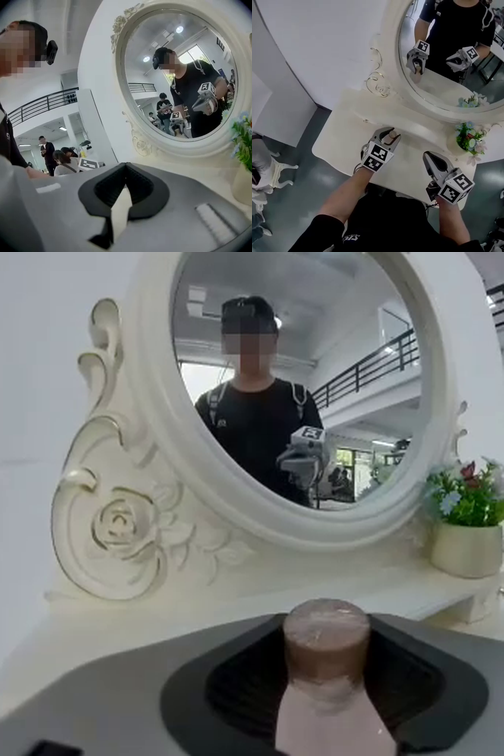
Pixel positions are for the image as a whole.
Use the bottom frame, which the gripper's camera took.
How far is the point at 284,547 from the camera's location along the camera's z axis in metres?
0.260

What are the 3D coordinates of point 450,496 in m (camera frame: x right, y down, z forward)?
(0.271, -0.012, 0.224)

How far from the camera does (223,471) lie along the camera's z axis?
0.744ft

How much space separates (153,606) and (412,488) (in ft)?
1.242

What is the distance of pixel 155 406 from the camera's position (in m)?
0.211

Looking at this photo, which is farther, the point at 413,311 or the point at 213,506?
the point at 413,311

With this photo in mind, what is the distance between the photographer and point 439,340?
27.2 cm

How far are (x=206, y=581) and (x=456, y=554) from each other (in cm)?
34.6

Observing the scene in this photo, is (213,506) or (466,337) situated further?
(466,337)

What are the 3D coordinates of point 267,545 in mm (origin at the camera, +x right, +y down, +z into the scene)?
(16, 48, 256)

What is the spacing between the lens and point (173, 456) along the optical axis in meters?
0.220

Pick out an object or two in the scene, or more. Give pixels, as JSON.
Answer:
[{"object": "small container", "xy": [329, 648]}]

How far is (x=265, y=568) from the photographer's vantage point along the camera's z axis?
261mm

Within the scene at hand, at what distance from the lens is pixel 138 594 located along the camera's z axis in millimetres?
229

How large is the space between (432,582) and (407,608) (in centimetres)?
8.8

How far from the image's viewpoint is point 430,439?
11.92 inches

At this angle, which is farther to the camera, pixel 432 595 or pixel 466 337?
pixel 466 337

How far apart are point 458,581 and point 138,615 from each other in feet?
1.376
